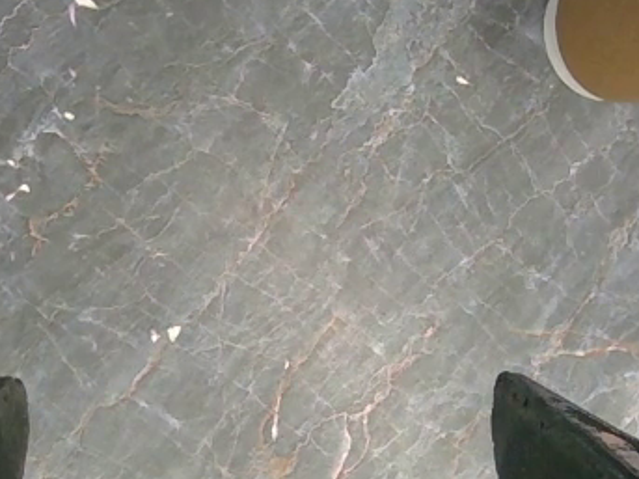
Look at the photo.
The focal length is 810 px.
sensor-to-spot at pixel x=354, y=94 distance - 33.7 centimetres
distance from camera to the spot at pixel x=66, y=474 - 30.1 centimetres
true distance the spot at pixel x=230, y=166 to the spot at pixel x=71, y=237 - 6.7 centimetres
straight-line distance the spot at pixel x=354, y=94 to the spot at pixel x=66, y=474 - 19.1 centimetres
